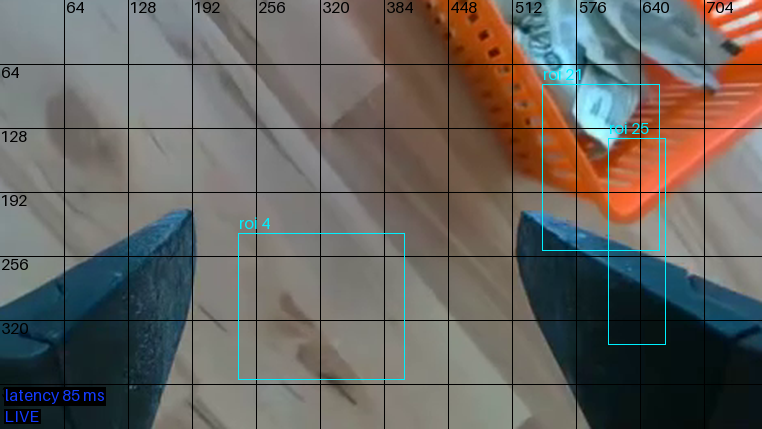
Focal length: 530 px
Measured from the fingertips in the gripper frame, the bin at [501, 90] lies 2 inches right, 0 inches up and 4 inches forward.
